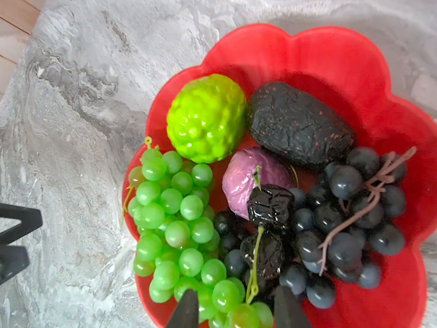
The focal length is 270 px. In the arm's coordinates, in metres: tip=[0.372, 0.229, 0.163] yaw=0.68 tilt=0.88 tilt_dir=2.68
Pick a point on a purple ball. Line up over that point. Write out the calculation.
Purple ball: pixel (248, 178)
Going straight down, the gripper lands at: (295, 274)
Offset right in the picture ~ -0.030 m
Offset up in the picture ~ 0.059 m
Picture right, in the arm's axes = (cos(yaw), sin(yaw)) = (cos(0.68), sin(0.68)) = (0.778, 0.629)
Picture up, in the arm's axes = (-sin(yaw), cos(yaw)) = (-0.629, 0.778)
Move = offset right * picture right + offset up * picture up = -0.030 * (0.778, 0.629) + 0.059 * (-0.629, 0.778) = (-0.060, 0.027) m
Target = tip + move = (0.372, 0.229) + (-0.060, 0.027) = (0.312, 0.256) m
Length of the move = sqrt((-0.060)**2 + 0.027**2) = 0.066 m
Lined up to begin with (within 0.02 m)? 0.066 >= 0.02, so no
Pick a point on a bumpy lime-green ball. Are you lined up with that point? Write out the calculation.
Bumpy lime-green ball: pixel (206, 119)
Going straight down, the gripper lands at: (295, 274)
Offset right in the picture ~ -0.057 m
Offset up in the picture ~ 0.101 m
Picture right, in the arm's axes = (cos(yaw), sin(yaw)) = (cos(0.68), sin(0.68)) = (0.778, 0.629)
Picture up, in the arm's axes = (-sin(yaw), cos(yaw)) = (-0.629, 0.778)
Move = offset right * picture right + offset up * picture up = -0.057 * (0.778, 0.629) + 0.101 * (-0.629, 0.778) = (-0.108, 0.043) m
Target = tip + move = (0.372, 0.229) + (-0.108, 0.043) = (0.264, 0.272) m
Length of the move = sqrt((-0.108)**2 + 0.043**2) = 0.116 m
Lined up (within 0.02 m)? 0.116 >= 0.02, so no
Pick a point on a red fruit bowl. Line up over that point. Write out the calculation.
Red fruit bowl: pixel (348, 47)
Going straight down, the gripper lands at: (295, 274)
Offset right in the picture ~ 0.048 m
Offset up in the picture ~ 0.145 m
Picture right, in the arm's axes = (cos(yaw), sin(yaw)) = (cos(0.68), sin(0.68)) = (0.778, 0.629)
Picture up, in the arm's axes = (-sin(yaw), cos(yaw)) = (-0.629, 0.778)
Move = offset right * picture right + offset up * picture up = 0.048 * (0.778, 0.629) + 0.145 * (-0.629, 0.778) = (-0.054, 0.143) m
Target = tip + move = (0.372, 0.229) + (-0.054, 0.143) = (0.318, 0.372) m
Length of the move = sqrt((-0.054)**2 + 0.143**2) = 0.153 m
Lined up to begin with (within 0.02 m)? 0.153 >= 0.02, so no
